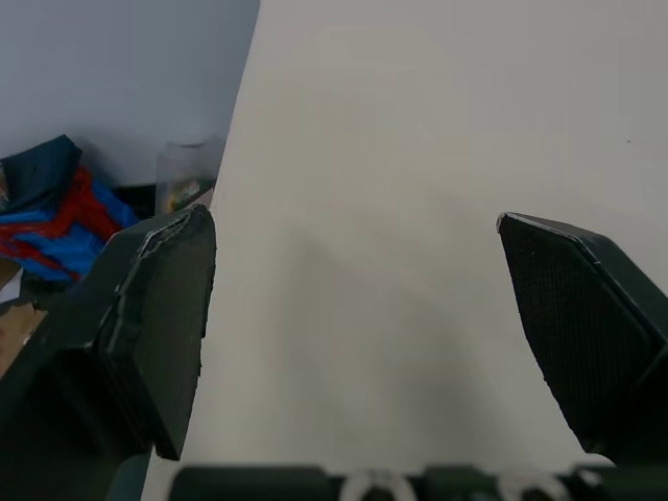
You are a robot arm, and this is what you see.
camera-to-spot at pixel (87, 145) distance:
80.0 centimeters
more distant: the spot at pixel (595, 398) or the spot at pixel (196, 148):
the spot at pixel (196, 148)
line length the spot at pixel (176, 437) to the spot at pixel (554, 316):
7.1 centimeters
the spot at pixel (176, 437) depth (from camera):
6.8 centimeters
the spot at pixel (554, 316) distance to camera:
7.7 centimeters
measured depth of the spot at pixel (636, 282):
6.3 centimeters
camera depth of the spot at pixel (550, 289):
7.8 centimeters
